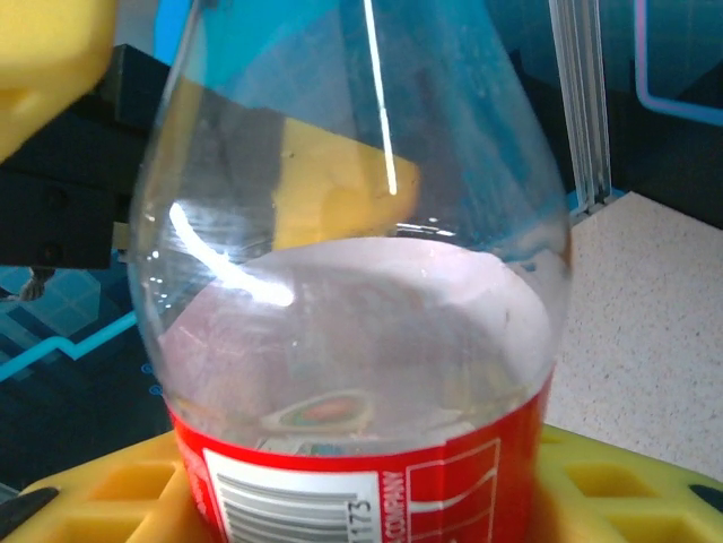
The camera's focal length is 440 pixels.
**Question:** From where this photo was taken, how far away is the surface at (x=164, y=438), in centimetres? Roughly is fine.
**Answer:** 8 centimetres

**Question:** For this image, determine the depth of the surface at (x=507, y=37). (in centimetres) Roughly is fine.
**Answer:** 56 centimetres

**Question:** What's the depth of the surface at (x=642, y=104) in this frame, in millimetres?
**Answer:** 563 millimetres

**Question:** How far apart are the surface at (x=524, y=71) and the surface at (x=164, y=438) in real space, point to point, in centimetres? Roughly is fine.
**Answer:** 65 centimetres

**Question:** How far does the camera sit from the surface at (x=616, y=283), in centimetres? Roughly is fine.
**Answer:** 56 centimetres

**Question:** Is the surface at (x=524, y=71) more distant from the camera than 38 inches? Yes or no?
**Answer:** no

